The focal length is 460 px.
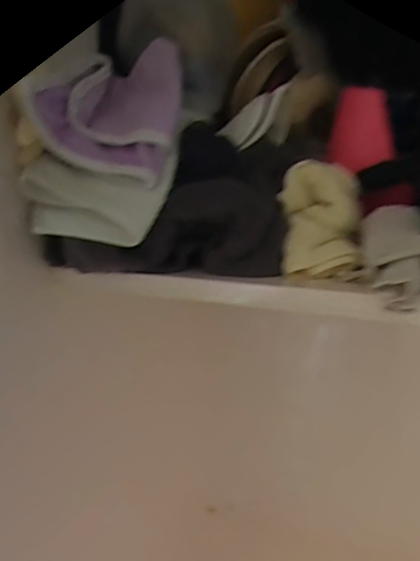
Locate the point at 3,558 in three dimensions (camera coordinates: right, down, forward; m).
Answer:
(-0.314, 0.422, 0.708)

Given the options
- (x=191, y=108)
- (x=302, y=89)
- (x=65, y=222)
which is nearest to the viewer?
(x=65, y=222)

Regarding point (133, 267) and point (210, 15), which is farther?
point (210, 15)

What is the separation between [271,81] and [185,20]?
13.5 centimetres

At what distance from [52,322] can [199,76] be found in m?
0.299

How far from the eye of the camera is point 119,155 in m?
0.448

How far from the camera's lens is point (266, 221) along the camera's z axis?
1.508 ft

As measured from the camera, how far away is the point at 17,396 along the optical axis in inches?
22.58

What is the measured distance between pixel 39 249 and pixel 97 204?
70mm

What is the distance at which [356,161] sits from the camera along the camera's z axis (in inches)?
19.73

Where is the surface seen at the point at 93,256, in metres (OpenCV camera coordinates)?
(-0.108, -0.023, 0.431)

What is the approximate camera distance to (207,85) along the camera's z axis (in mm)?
498

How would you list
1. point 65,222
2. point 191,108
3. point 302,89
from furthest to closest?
point 302,89 > point 191,108 > point 65,222

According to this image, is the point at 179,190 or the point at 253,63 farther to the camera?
the point at 253,63

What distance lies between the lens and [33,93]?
0.421m

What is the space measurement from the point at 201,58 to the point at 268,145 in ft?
0.373

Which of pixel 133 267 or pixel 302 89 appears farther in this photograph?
pixel 302 89

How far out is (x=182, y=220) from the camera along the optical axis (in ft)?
1.450

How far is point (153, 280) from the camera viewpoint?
0.451 meters

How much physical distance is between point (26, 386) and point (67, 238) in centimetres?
23.7

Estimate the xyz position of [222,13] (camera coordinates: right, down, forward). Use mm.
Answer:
(14, -297, 516)

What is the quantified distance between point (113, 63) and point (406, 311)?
1.370 feet

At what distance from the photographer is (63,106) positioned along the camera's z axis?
1.588ft
